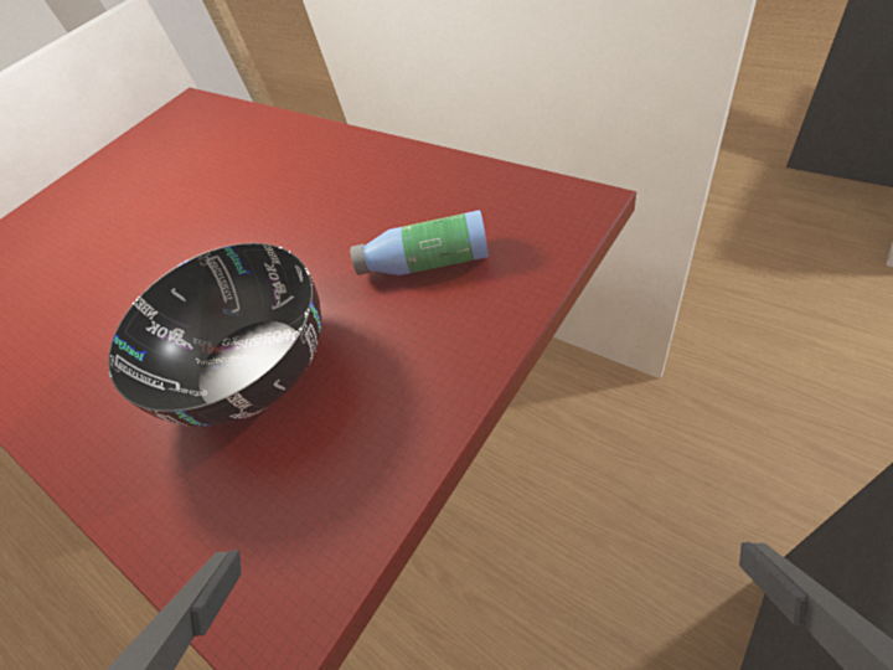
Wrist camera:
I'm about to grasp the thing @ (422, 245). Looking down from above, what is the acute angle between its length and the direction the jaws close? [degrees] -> 5°
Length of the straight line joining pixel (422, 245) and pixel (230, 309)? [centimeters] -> 20.9 centimeters
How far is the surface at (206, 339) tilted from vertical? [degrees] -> 49°
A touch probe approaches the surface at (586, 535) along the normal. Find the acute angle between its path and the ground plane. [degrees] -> 90°
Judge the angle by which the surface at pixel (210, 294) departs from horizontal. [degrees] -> 62°
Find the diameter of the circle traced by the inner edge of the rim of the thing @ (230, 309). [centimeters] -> 18.0 centimeters
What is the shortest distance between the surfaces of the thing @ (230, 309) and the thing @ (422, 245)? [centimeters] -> 5.3 centimeters
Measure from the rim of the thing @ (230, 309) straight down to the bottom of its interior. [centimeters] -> 7.3 centimeters
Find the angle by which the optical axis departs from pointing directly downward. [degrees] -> 39°
